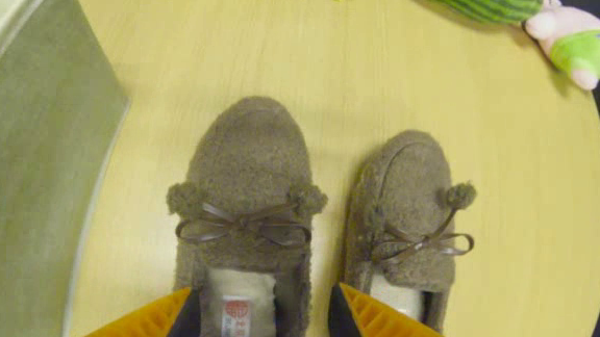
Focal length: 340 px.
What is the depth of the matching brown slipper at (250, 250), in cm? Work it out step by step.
True size ≈ 7.3 cm
Edge pixels: (178, 257), (308, 246)
Size in pixels = √((308 − 178)² + (257 − 246)²) = 130 px
Depth = focal length × true size ÷ size in pixels = 340 × 7.3 ÷ 130 = 19.1 cm
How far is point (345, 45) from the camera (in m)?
0.328
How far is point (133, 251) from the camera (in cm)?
24.6
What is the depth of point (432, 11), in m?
0.366
